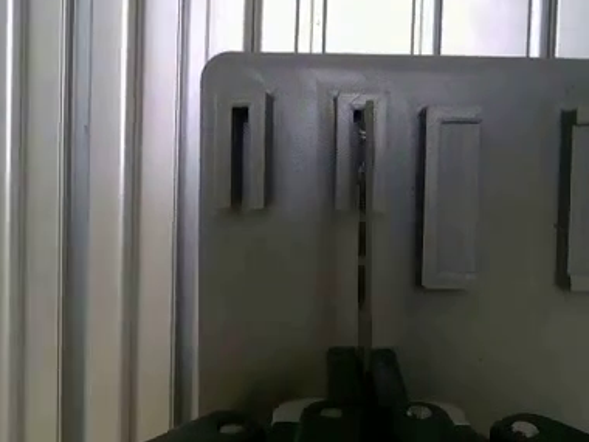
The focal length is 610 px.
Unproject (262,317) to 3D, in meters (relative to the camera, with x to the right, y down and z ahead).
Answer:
(-0.010, 0.032, 0.206)

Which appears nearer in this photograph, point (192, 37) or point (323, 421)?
point (323, 421)

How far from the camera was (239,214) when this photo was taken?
0.664ft

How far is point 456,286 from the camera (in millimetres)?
193

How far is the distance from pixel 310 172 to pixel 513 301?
3.13 inches

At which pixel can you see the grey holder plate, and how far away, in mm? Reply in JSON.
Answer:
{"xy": [285, 312], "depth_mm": 205}

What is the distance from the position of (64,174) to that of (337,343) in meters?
0.11

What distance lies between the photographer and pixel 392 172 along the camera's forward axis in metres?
0.20

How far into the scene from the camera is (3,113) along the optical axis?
21.0 cm

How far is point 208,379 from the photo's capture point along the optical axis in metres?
0.21

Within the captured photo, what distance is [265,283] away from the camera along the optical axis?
0.670 feet

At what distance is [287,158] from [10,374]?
0.404ft

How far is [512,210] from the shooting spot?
0.20 metres

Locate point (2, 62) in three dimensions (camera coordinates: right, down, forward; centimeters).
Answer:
(-10.0, -5.4, 20.8)

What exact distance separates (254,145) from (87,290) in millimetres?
86

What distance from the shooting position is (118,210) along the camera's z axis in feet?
0.70

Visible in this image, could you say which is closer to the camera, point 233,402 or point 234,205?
point 234,205
